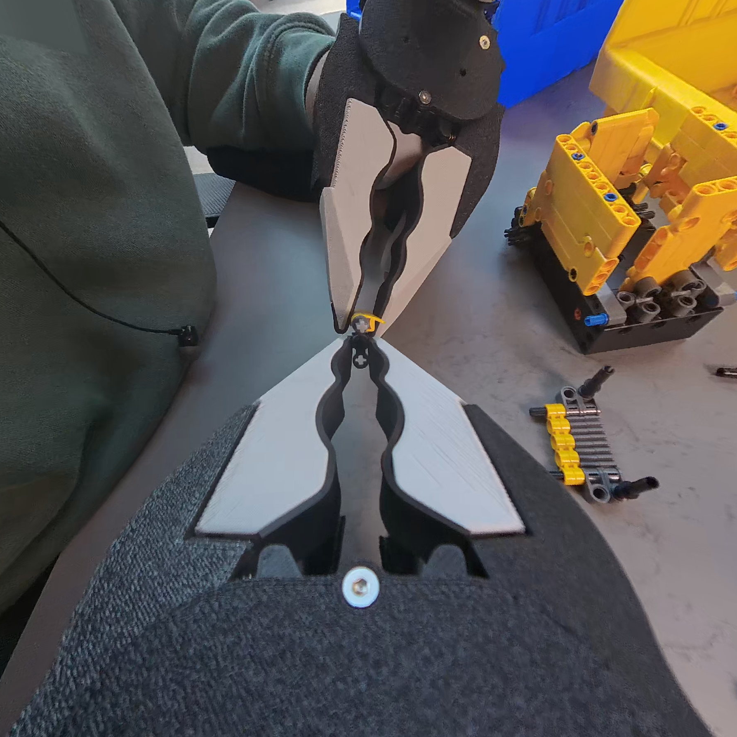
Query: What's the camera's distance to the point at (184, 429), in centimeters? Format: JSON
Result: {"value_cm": 19.9}
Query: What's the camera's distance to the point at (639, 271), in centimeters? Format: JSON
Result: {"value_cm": 15.8}
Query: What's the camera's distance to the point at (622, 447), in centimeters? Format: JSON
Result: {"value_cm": 16.2}
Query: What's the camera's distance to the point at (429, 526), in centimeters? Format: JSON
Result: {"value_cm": 6.7}
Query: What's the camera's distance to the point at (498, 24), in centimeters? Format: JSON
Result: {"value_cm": 24.4}
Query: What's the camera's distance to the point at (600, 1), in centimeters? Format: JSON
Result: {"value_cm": 27.8}
